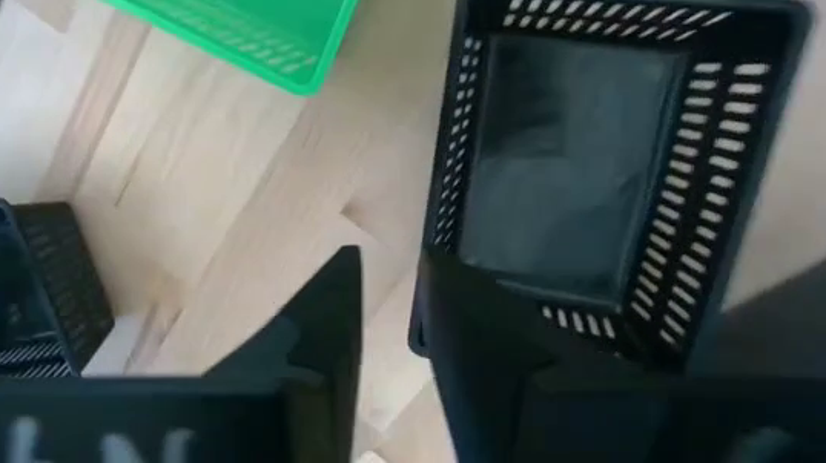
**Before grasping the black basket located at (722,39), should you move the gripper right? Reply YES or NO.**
YES.

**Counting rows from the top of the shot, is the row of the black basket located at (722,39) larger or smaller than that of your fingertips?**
Smaller.

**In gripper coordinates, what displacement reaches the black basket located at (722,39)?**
Right 13.1 centimeters, up 4.3 centimeters, forward 9.7 centimeters.

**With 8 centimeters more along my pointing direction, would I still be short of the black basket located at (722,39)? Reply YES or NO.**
YES.

